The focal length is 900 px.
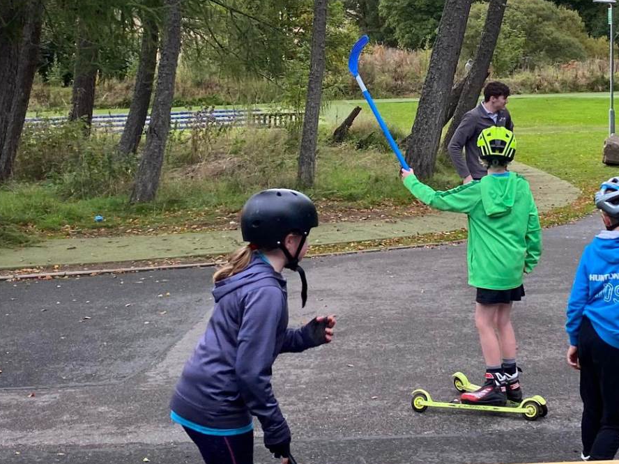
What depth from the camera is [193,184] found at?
17.0 meters

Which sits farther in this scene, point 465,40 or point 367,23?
point 367,23

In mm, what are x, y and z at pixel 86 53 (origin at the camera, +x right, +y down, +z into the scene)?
(-3891, -3155, 16568)

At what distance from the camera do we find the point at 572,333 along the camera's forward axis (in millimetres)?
4415

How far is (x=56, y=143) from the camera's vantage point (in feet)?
63.9

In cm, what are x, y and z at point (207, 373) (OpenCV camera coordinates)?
(-40, 57, 370)

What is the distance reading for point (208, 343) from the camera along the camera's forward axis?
3.73 m

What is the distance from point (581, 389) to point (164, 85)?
11650 millimetres

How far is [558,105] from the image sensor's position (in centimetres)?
4145

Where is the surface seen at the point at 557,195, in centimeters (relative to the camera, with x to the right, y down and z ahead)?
(451, -67, 1607)

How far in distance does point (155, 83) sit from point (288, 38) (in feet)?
9.38

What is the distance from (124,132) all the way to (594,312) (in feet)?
51.4

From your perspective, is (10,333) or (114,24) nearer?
(10,333)

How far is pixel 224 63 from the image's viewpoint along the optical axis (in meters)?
17.1

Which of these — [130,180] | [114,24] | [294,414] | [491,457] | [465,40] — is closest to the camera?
[491,457]

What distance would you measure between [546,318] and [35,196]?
35.5 feet

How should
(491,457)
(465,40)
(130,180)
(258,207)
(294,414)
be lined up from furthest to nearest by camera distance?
(465,40) → (130,180) → (294,414) → (491,457) → (258,207)

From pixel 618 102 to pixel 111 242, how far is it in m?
35.5

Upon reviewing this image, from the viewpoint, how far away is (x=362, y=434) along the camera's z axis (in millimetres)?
5606

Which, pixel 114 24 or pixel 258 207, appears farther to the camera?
pixel 114 24

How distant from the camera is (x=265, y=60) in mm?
16921

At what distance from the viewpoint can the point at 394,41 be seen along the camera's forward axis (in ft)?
202

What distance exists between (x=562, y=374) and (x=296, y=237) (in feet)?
11.3
